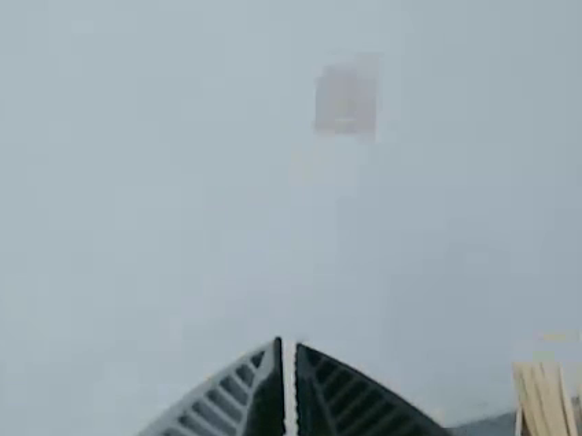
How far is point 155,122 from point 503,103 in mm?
327

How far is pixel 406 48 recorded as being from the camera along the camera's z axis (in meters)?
0.558

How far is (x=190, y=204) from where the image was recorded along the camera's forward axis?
53.2 centimetres

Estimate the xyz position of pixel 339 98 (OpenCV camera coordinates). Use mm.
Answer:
(43, -105, 549)

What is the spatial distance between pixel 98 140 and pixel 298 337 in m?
0.249

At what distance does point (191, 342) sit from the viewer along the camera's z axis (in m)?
0.557

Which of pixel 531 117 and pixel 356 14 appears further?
pixel 531 117

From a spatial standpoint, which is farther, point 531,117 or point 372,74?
point 531,117

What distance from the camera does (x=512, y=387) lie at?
67.2 cm

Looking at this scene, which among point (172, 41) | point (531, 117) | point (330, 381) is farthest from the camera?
point (531, 117)

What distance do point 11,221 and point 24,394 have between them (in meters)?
0.146

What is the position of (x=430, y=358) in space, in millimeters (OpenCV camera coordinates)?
(145, 147, 633)

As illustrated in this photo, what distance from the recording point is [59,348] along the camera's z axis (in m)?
0.526

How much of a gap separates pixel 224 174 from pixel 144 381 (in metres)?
0.196

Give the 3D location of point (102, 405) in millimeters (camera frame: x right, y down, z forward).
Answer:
(-164, 163, 545)

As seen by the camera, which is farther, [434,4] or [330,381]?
[434,4]

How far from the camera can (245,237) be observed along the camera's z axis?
551 millimetres

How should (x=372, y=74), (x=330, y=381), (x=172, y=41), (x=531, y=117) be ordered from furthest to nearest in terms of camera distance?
(x=531, y=117) > (x=372, y=74) > (x=172, y=41) > (x=330, y=381)

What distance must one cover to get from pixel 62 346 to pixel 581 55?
1.825 ft

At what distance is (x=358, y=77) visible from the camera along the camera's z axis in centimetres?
55.0

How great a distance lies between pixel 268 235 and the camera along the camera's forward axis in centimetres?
55.6

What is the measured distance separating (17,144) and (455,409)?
0.494 m

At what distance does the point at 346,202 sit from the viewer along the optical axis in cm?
57.1
